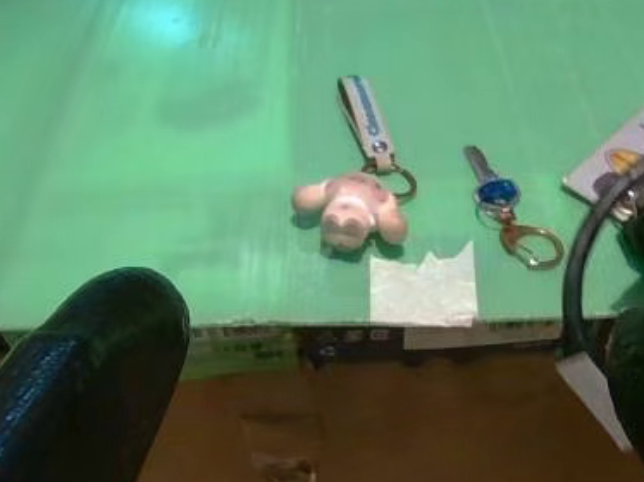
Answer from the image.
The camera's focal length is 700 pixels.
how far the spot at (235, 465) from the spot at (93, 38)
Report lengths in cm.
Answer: Estimated: 28.5 centimeters.
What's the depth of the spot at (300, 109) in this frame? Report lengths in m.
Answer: Looks like 0.387 meters.
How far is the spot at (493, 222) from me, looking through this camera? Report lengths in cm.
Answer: Estimated at 32.1 centimeters.
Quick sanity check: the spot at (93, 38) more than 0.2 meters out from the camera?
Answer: yep
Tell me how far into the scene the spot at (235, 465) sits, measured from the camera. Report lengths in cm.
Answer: 43.2 centimeters.
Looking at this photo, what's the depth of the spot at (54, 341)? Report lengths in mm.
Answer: It's about 75 millimeters away.
